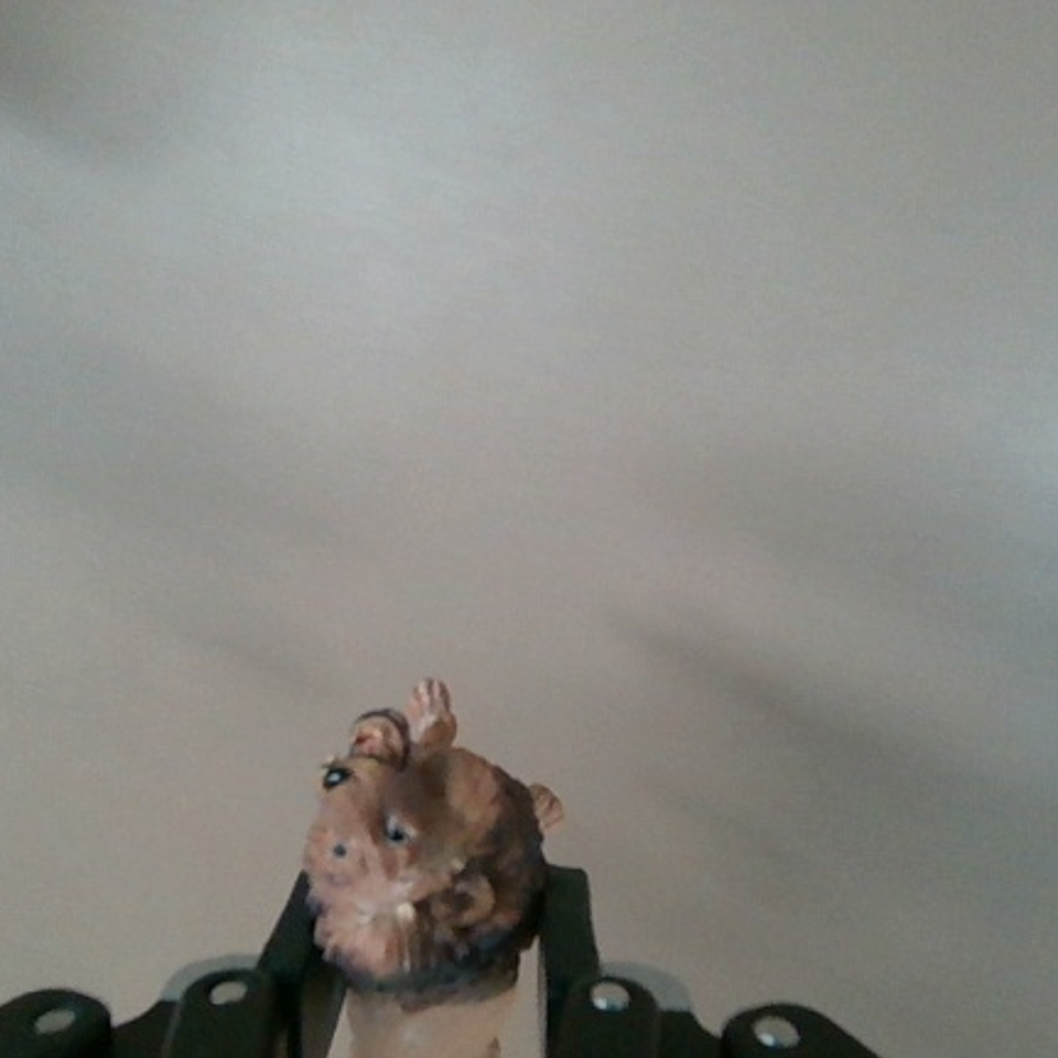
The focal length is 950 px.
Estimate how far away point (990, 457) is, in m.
0.30
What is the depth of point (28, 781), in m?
0.40
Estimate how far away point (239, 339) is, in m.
0.34
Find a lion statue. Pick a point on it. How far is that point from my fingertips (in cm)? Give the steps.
Where the fingertips would meet: at (441, 959), depth ≈ 16.4 cm
Lion statue: at (420, 894), depth ≈ 12.0 cm
Forward = object depth - fingertip depth = 12.0 - 16.4 = -4.4 cm
Right of the fingertips ≈ 0.0 cm
Down from the fingertips ≈ -2.5 cm
Total distance = √(forward² + right² + down²) = √((-4.4)² + 0.0² + (-2.5)²) = 5.1 cm
